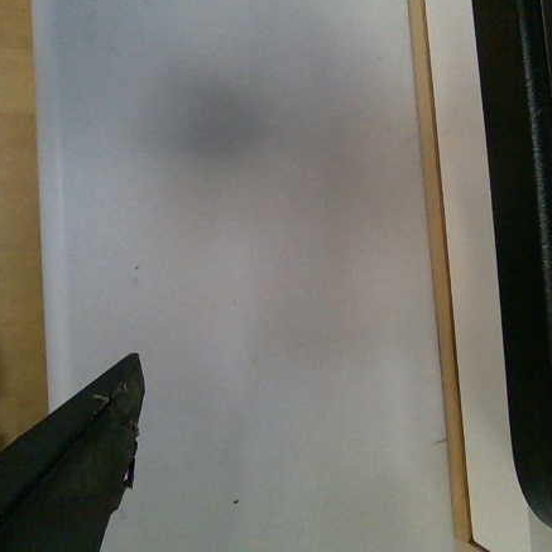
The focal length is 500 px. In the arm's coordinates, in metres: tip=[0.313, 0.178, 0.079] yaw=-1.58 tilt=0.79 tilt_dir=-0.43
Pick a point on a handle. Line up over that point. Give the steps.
Handle: at (546, 326)
Where the gripper would land: (195, 353)
Error right in the image ≈ 0.028 m
Error up in the image ≈ 0.008 m
Image right, in the arm's axes = (cos(yaw), sin(yaw)) = (cos(-1.58), sin(-1.58)) = (-0.009, -1.000)
Image up, in the arm's axes = (-sin(yaw), cos(yaw)) = (1.000, -0.009)
Move = error right × image right + error up × image up = 0.028 × (-0.009, -1.000) + 0.008 × (1.000, -0.009) = (0.008, -0.028) m
New position = tip + move = (0.313, 0.178) + (0.008, -0.028) = (0.321, 0.150) m
Distance to move = √(0.008² + (-0.028)²) = 0.029 m
Already lined up (within 0.02 m)? 0.029 ≥ 0.02, so no
